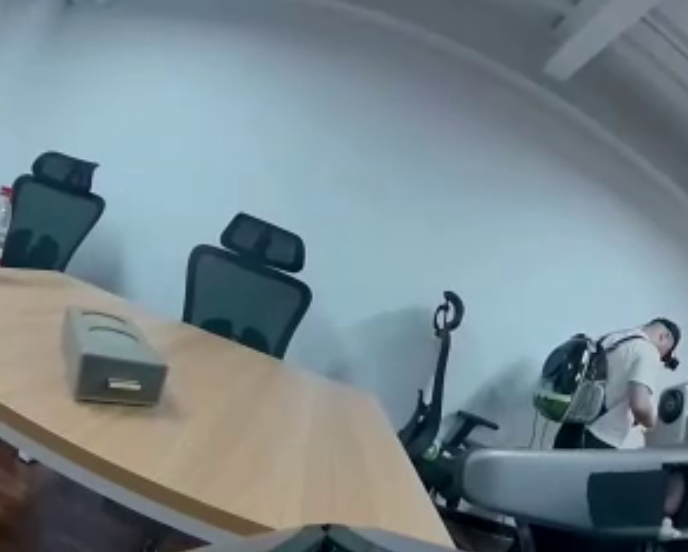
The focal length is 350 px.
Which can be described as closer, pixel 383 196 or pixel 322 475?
pixel 322 475

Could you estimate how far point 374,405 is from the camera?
968mm

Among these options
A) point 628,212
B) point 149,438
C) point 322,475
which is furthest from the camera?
point 628,212

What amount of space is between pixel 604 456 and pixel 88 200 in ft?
6.203

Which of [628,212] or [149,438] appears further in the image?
[628,212]

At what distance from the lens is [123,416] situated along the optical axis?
1.233 ft

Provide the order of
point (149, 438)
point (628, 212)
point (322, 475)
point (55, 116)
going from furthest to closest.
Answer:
point (628, 212), point (55, 116), point (322, 475), point (149, 438)

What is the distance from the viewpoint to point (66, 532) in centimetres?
78.1

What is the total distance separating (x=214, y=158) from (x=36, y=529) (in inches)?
75.65

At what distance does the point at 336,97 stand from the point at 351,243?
85.6cm

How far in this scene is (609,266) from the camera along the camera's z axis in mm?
2064

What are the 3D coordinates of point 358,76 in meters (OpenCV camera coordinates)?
(0.091, -1.177, 2.037)

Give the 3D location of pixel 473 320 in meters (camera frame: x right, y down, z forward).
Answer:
(0.743, 0.238, 1.979)

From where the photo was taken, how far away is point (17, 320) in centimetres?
51.2

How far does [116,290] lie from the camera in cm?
181.5

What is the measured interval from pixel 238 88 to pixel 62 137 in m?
1.133

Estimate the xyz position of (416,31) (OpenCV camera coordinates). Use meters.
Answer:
(0.448, -1.505, 2.041)

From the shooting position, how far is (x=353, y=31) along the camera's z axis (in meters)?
2.053

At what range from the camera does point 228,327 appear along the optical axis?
1.353 meters

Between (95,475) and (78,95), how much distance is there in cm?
252.3

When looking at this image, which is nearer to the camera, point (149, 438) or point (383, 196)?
point (149, 438)

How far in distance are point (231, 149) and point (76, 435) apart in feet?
6.242

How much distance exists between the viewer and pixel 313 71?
201.8 centimetres
